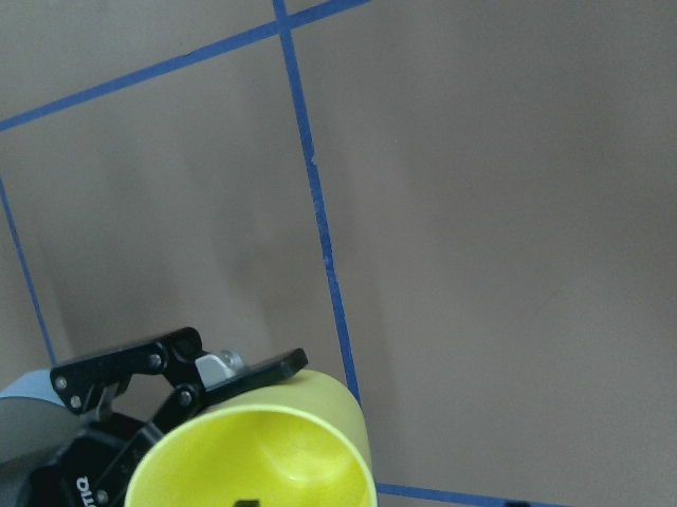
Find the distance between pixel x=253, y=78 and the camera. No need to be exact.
The depth is 38 cm.
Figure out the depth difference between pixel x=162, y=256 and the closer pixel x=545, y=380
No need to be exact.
Close to 12 cm.
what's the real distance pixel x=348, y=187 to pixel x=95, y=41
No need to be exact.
Approximately 28 cm.
